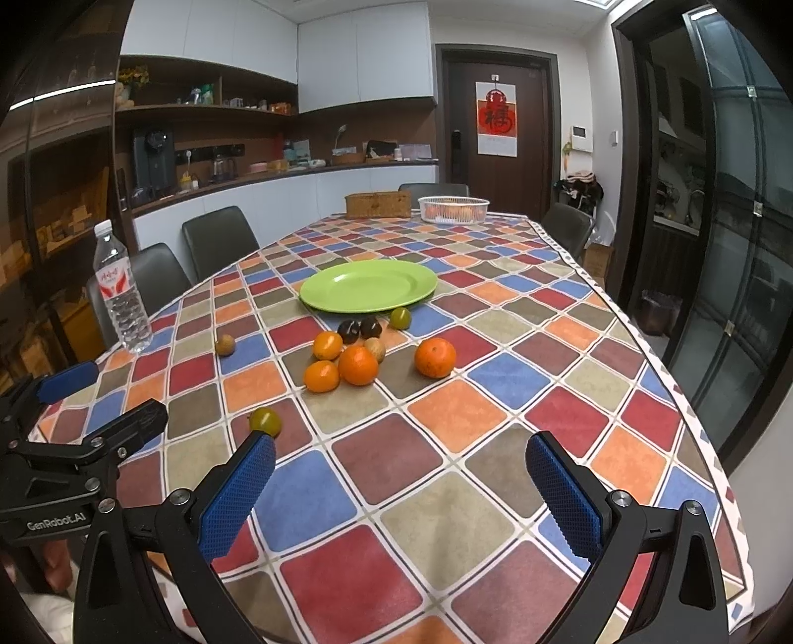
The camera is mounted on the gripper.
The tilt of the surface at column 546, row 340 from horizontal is 0 degrees.
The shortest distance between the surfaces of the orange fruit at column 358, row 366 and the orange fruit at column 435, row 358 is 0.037 m.
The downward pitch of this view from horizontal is 29 degrees.
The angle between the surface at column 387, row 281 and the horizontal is 6 degrees.
